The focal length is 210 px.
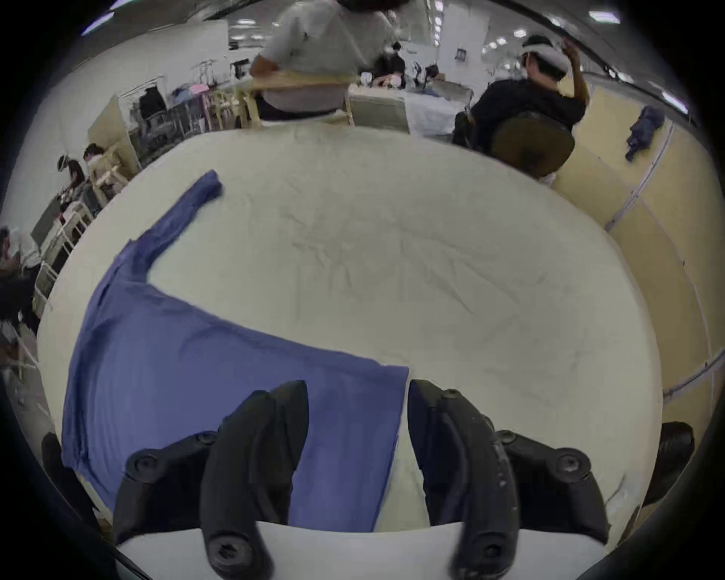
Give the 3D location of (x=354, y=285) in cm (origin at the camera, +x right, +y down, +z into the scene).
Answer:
(-0.9, -0.5, 22.5)

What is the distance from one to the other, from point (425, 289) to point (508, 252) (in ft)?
0.554

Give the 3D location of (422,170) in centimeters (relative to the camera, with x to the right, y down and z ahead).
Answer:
(12.5, -25.2, 39.2)

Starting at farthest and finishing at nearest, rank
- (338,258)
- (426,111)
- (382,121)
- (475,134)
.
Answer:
(382,121)
(426,111)
(475,134)
(338,258)

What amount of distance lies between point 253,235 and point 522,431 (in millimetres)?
393

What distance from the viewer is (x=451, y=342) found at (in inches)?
7.67

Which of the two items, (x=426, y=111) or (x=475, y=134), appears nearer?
(x=475, y=134)

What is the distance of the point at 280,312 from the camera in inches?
7.99

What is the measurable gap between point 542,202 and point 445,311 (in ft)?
1.653

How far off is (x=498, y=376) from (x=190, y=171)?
2.474ft

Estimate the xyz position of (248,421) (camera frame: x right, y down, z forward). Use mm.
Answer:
(-43, 49, 63)

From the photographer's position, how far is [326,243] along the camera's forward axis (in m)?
0.257

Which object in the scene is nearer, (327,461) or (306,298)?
(327,461)

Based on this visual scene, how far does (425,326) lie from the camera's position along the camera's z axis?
20.3cm

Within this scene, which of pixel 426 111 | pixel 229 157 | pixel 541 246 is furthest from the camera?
pixel 426 111

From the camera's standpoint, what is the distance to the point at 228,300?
0.675ft

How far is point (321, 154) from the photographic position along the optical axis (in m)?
0.409

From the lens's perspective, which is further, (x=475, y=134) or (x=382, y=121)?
(x=382, y=121)

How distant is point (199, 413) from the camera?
14.0 centimetres

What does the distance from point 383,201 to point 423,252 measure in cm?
11.5

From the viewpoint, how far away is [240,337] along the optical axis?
0.185 metres

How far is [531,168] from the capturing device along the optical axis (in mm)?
694

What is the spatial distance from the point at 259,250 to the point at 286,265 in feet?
0.160
